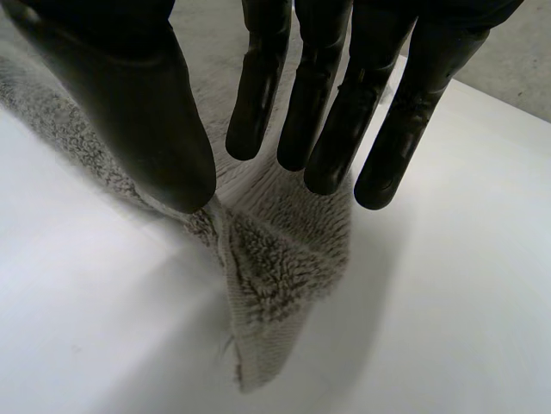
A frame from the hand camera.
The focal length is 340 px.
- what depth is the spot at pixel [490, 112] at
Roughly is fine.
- 446 mm
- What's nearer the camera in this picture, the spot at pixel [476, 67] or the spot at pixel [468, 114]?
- the spot at pixel [468, 114]
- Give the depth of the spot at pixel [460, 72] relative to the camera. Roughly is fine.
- 519 mm
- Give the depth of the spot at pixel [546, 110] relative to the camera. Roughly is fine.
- 483 mm
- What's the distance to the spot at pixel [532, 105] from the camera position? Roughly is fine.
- 489 mm
